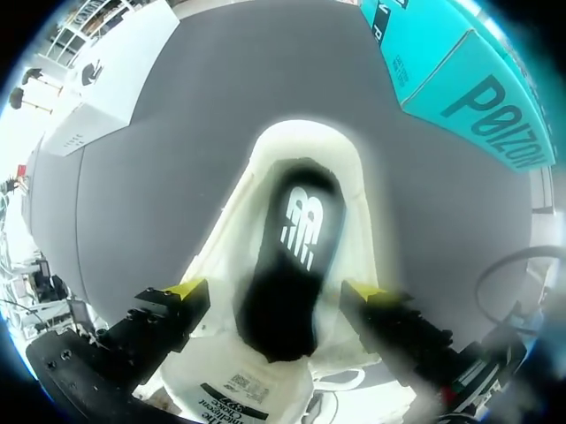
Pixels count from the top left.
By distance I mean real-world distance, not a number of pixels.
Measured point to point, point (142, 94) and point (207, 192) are 230 millimetres apart.
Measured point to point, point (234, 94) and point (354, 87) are 142 millimetres apart.
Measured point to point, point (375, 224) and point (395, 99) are 160 millimetres apart.
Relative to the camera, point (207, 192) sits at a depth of 187 millimetres.
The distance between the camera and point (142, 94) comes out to 199 millimetres.
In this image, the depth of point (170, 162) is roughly 192 millimetres.
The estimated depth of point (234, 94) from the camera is 183 millimetres.
